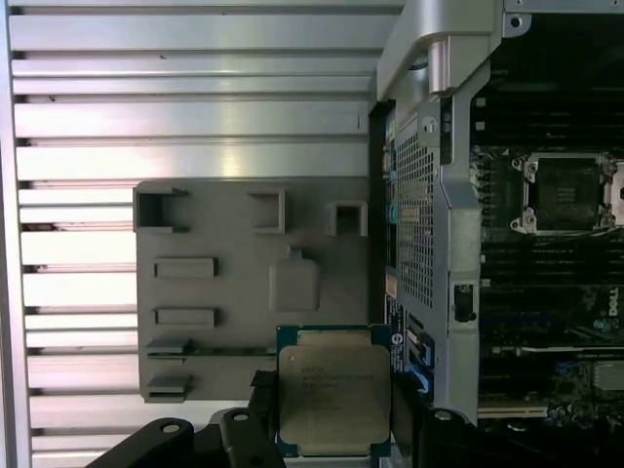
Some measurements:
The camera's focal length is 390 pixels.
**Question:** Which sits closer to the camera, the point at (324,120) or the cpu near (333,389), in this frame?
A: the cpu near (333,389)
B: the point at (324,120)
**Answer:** A: the cpu near (333,389)

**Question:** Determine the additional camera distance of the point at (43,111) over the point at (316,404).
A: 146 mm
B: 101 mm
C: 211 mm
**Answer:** C: 211 mm

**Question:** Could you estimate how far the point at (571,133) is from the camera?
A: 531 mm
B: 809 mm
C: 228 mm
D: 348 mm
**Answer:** D: 348 mm

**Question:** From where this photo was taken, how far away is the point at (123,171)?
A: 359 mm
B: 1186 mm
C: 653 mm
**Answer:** A: 359 mm

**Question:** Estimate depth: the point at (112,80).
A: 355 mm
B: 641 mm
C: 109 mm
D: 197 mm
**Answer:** A: 355 mm

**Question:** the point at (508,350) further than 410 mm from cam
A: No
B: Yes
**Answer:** A: No

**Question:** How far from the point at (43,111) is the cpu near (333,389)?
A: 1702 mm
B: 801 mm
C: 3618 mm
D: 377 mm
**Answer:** D: 377 mm

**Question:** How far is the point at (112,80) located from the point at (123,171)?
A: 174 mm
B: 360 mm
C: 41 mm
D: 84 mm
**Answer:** D: 84 mm

